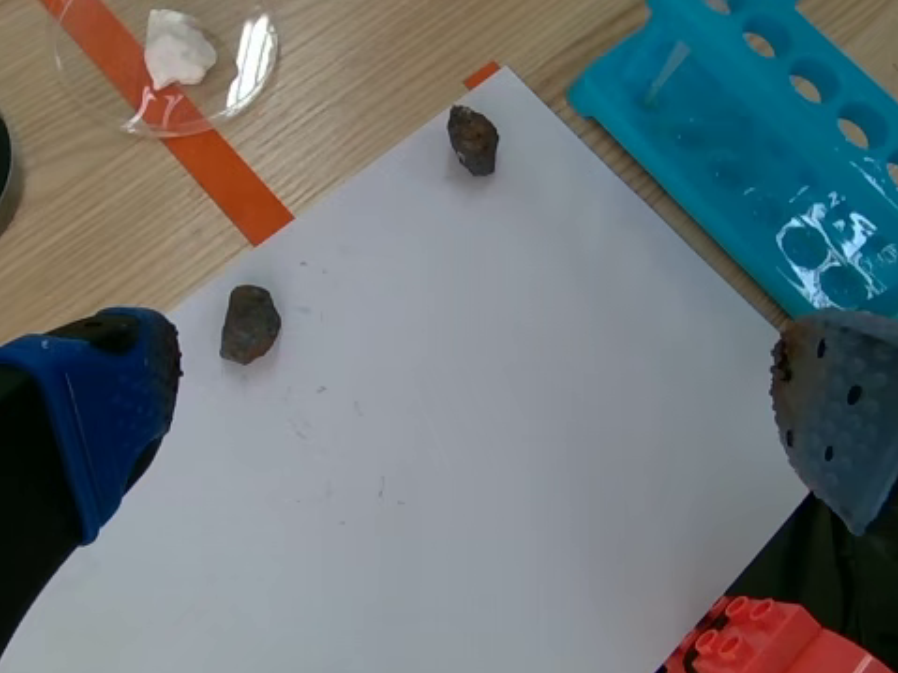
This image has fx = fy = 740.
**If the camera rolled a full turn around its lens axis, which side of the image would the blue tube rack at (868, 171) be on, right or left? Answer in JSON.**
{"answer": "right"}

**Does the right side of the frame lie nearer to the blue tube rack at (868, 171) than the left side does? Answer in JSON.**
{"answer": "yes"}

